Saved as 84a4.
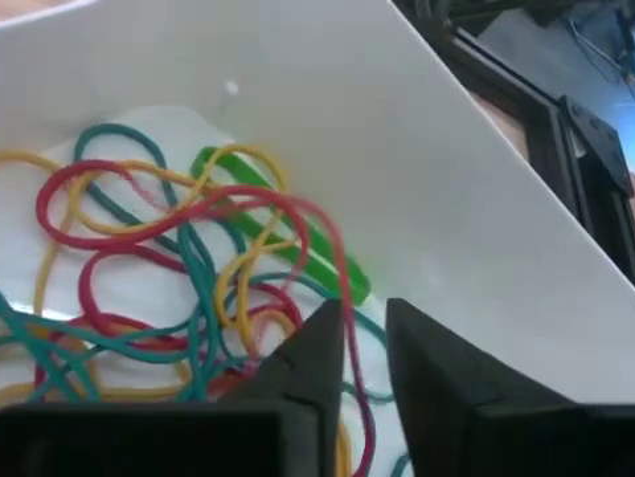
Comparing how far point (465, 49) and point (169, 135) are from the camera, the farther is point (465, 49).
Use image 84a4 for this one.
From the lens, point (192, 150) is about 6 inches away.
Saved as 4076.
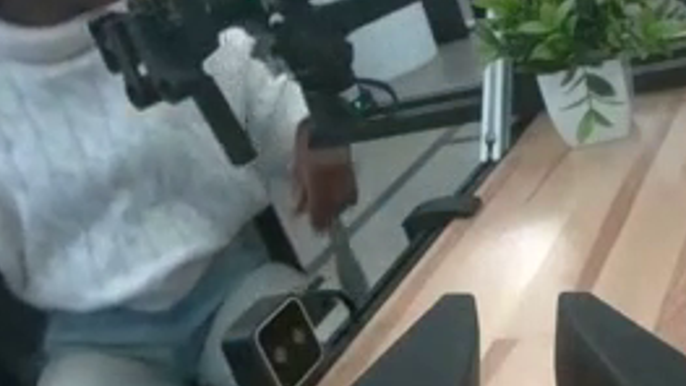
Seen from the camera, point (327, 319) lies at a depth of 21 inches.
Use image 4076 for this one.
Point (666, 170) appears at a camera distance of 23 inches.
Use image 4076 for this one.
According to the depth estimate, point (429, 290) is 21 inches from the camera.
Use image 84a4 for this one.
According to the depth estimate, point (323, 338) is 3 inches from the camera.
